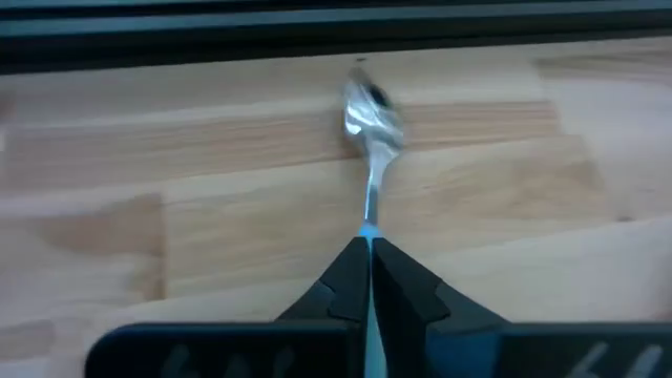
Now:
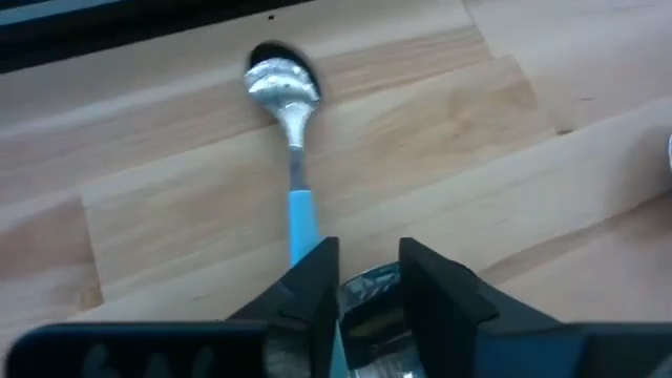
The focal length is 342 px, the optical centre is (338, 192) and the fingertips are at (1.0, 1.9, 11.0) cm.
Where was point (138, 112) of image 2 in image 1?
[228, 124]
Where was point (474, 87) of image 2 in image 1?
[540, 159]
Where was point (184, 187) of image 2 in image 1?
[261, 202]
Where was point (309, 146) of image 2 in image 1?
[385, 186]
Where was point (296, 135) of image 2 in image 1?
[377, 174]
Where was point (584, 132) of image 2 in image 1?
[642, 224]
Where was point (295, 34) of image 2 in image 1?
[384, 78]
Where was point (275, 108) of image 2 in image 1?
[360, 145]
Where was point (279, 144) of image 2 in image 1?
[360, 179]
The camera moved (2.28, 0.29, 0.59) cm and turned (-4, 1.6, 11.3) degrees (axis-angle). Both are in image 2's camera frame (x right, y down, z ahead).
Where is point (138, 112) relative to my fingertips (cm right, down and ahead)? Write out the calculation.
In image 1: (228, 124)
Lens distortion: small
Without the rotation = (228, 124) rotated by (4, -1.6, -11.3) degrees = (202, 123)
Parallax in x = 202 - 138 = 64 px
Pixels from centre = 202 - 338 = -136 px
Depth = (focal length * move right - pixels from centre * move ahead) / parallax = (342 * 2.28 - (-136) * 0.59) / 64 = (779.76 - (-80.24)) / 64 = 860 / 64 = 13.4 cm
Right of the camera ~ -8.0 cm
Down from the camera ~ -3.2 cm
From the fingertips = (right, down, depth) - fingertips = (-8.0, -3.2, 13.4) - (1.0, 1.9, 11.0) = (-9.0, -5.1, 2.4) cm
Would the fingertips close on that exact spot? no
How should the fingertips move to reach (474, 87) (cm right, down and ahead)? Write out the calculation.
In image 1: (540, 159)
Lens distortion: small
Without the rotation = (540, 159) rotated by (4, -1.6, -11.3) degrees = (517, 97)
Parallax in x = 517 - 474 = 43 px
Pixels from centre = 517 - 338 = 179 px
Depth = (focal length * move right - pixels from centre * move ahead) / parallax = (342 * 2.28 - 179 * 0.59) / 43 = (779.76 - 105.61) / 43 = 674.15 / 43 = 15.7 cm
Right of the camera = (x - centre x) * depth / focal length = (474 - 338) * 15.7 / 342 = 6.2 cm
Down from the camera = (y - centre y) * depth / focal length = (87 - 192) * 15.7 / 342 = -4.8 cm
From the fingertips = (right, down, depth) - fingertips = (6.2, -4.8, 15.7) - (1.0, 1.9, 11.0) = (5.2, -6.7, 4.7) cm
Would the fingertips close on that exact spot? no
